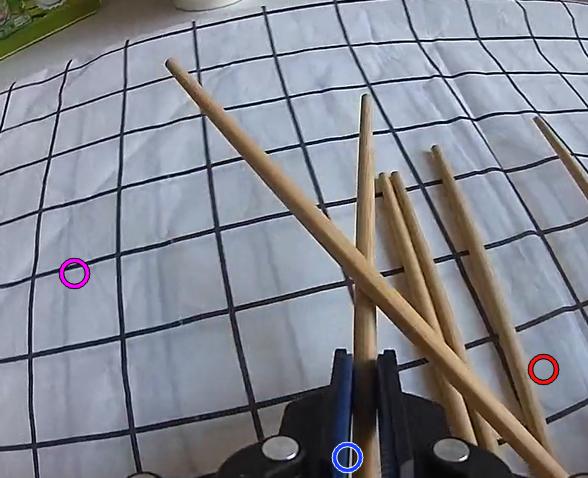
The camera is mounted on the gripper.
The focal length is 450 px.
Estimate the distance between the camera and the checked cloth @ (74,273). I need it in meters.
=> 0.184m
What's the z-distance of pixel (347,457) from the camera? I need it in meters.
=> 0.077m
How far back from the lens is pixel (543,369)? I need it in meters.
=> 0.143m
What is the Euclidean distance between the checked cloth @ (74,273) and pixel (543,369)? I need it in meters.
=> 0.201m
